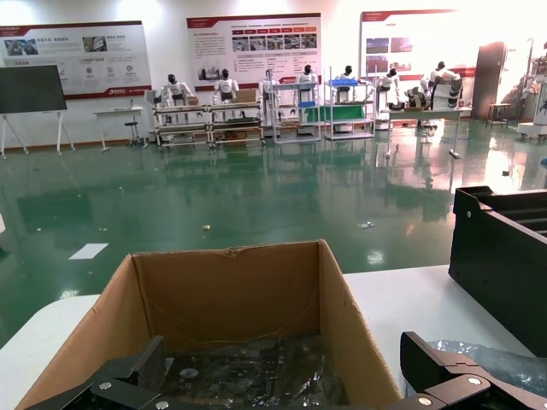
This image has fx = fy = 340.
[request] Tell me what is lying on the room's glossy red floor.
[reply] The floor is green, not red, and a white sheet and a few small bits are lying on it.
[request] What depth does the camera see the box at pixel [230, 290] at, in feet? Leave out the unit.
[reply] 1.4
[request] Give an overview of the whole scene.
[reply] A white table in the foreground holds an open cardboard box with clear plastic inside, next to a black container, and dark gripper parts show at the bottom edge. Beyond it is a spacious room with a shiny green floor. Along the far wall are white and black robots, racks and tables beneath large information posters.
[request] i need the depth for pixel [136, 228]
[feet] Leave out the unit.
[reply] 10.0
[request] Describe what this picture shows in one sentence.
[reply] An open cardboard box sits on a white table in front of a gripper, with a large green-floored room and several robots in the background.
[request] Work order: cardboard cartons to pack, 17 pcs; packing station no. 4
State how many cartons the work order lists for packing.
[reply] 17 pcs
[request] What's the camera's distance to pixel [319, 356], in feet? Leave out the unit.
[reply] 1.3
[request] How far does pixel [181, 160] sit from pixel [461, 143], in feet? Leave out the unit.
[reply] 14.5
